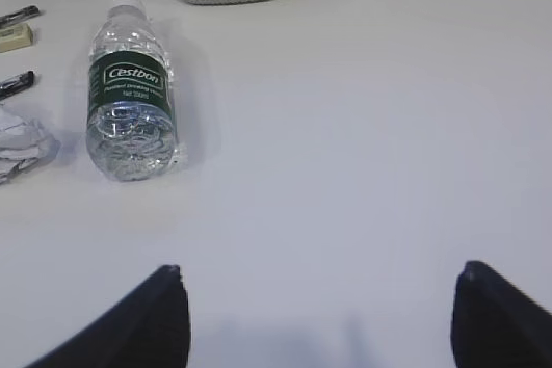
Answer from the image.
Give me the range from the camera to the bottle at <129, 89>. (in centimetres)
Measured from the camera, the bottle at <129, 89> is 36.8 centimetres away.
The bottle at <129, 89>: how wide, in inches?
The width of the bottle at <129, 89> is 2.5 inches.
